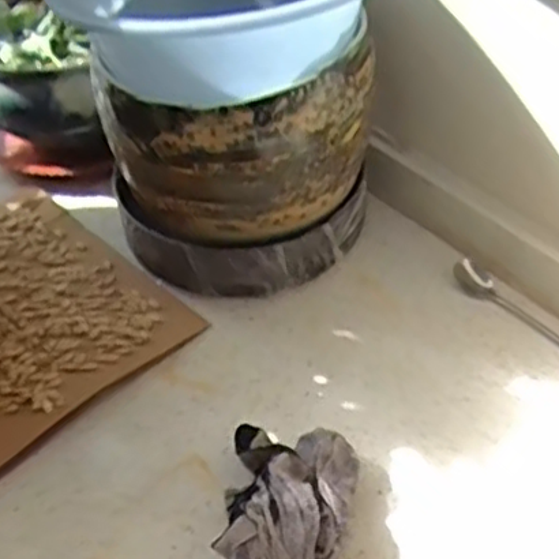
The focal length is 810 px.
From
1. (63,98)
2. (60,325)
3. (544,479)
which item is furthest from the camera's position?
(63,98)

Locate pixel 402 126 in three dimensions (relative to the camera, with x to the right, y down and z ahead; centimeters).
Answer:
(10.5, -13.1, 69.1)

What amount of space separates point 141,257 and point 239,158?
0.482 feet

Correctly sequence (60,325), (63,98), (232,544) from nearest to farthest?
(232,544) → (60,325) → (63,98)

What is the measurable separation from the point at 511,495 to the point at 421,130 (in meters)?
0.311

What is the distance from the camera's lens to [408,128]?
0.689 m

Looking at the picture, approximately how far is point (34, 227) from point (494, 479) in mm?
442

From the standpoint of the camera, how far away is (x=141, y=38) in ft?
1.683

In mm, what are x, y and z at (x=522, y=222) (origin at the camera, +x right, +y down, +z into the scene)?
(194, -45, 641)

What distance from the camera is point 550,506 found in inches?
20.31

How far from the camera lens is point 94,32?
1.786 feet

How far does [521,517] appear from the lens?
0.512 m

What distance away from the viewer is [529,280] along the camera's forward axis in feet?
2.113

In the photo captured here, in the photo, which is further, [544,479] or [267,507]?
[544,479]

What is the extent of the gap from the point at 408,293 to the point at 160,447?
229 mm

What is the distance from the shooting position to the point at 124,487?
1.758 ft

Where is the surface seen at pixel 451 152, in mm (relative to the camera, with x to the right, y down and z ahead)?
(143, -106, 671)

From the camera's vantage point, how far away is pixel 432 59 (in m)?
0.656

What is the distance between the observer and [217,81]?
534 mm

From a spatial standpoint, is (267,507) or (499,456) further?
(499,456)

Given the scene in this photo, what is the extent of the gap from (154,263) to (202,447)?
168mm

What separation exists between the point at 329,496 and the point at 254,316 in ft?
0.605
